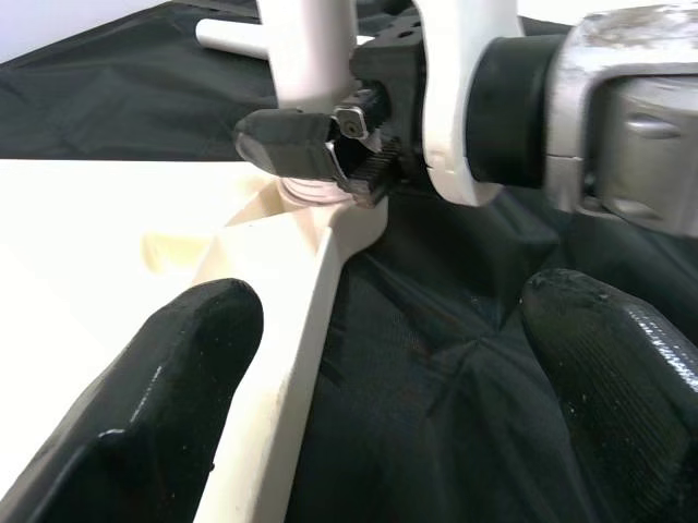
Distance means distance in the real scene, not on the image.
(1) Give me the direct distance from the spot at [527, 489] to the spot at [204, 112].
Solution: Around 32.3 centimeters.
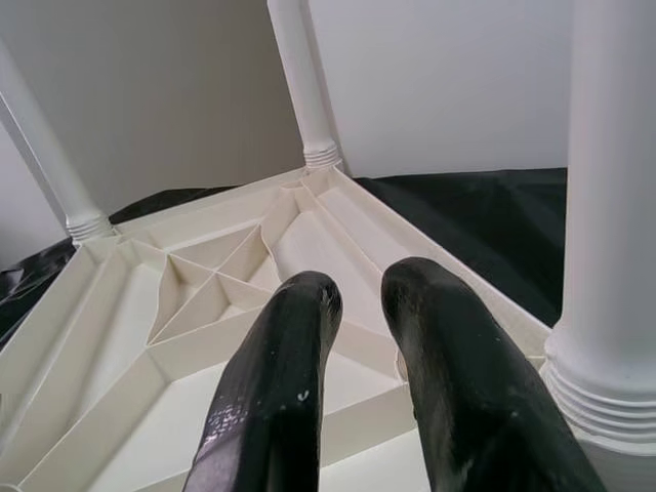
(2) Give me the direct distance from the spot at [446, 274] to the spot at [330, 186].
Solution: Around 55.0 centimeters.
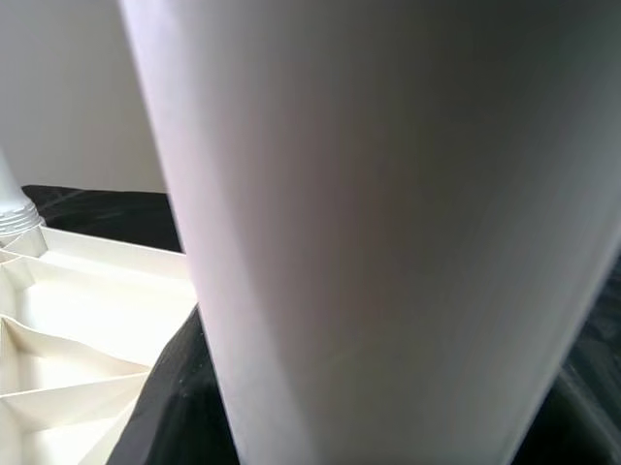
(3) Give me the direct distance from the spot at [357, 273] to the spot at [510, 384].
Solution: Around 3.3 centimeters.
